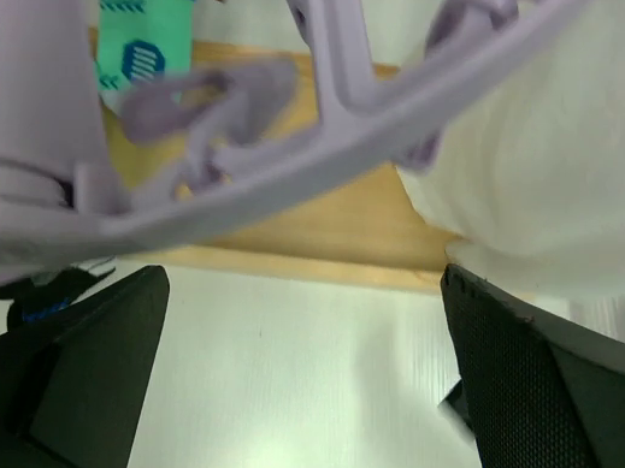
lateral move to align with the teal sock at (140,35):
left by 16.3 centimeters
